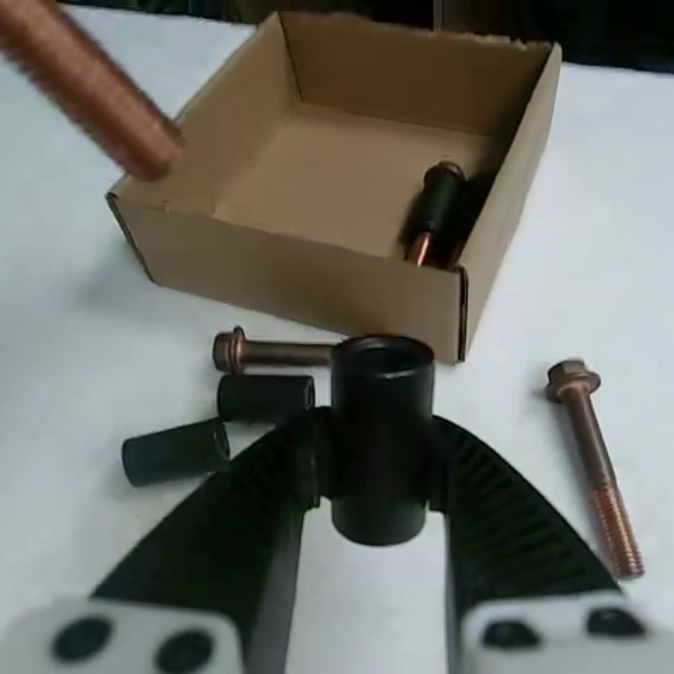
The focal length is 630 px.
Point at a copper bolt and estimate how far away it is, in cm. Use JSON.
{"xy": [573, 382], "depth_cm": 24.0}
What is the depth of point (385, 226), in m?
0.31
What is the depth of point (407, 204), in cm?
32.1
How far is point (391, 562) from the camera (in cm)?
20.8
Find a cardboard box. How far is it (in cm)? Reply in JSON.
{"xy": [320, 125], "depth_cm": 35.9}
